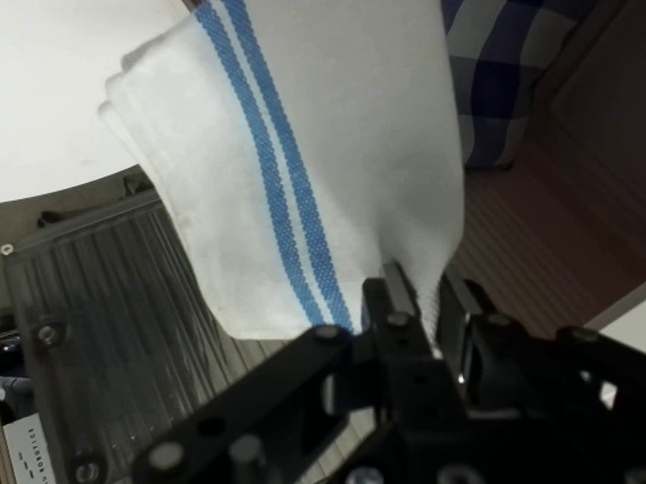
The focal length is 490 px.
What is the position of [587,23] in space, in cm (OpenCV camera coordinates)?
(22.6, -18.6, 42.0)

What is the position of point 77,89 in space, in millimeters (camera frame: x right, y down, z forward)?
(-291, -182, 588)

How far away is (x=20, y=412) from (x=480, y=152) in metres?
2.197

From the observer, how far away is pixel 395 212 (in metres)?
0.172

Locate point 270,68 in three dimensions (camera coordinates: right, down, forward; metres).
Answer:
(-0.018, -0.059, 0.168)

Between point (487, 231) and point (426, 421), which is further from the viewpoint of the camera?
point (487, 231)

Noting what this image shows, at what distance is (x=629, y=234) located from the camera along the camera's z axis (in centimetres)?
44.0

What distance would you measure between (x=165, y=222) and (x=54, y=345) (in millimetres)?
94

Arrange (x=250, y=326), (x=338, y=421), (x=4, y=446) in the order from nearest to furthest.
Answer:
(x=338, y=421) < (x=250, y=326) < (x=4, y=446)

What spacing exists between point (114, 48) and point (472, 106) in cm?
42.2

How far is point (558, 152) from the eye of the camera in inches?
18.70

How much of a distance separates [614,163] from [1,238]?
2.078 m

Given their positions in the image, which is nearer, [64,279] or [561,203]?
[64,279]

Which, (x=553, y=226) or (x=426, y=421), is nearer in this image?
(x=426, y=421)

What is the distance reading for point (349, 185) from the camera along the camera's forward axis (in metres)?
0.174

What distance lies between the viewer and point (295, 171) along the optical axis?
17.6 centimetres

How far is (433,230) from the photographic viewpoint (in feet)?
0.556

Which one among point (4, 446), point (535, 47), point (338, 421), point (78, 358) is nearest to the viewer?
point (338, 421)

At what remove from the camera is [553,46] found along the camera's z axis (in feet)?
1.277

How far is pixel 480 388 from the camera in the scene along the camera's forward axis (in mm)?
134

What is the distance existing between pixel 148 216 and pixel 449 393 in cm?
26.2

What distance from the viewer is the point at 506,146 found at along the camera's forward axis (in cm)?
42.1

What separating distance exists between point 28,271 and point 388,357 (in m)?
0.259
